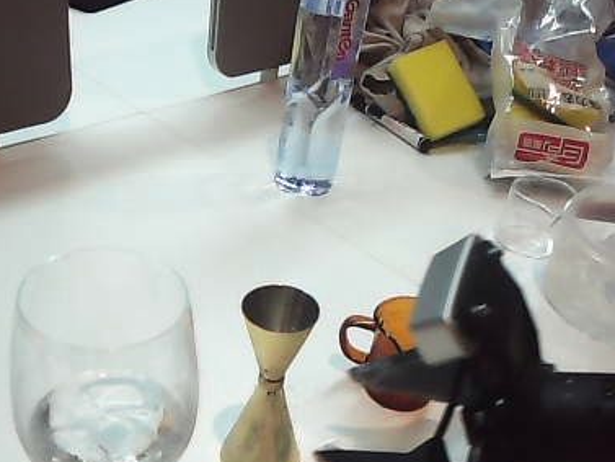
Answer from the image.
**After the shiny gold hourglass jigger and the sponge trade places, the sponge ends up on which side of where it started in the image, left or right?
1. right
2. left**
2

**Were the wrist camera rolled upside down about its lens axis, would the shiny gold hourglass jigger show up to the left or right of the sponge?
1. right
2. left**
1

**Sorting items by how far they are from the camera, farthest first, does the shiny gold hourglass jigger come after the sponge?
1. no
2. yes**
2

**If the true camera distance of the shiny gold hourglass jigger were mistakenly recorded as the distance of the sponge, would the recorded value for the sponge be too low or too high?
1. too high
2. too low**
2

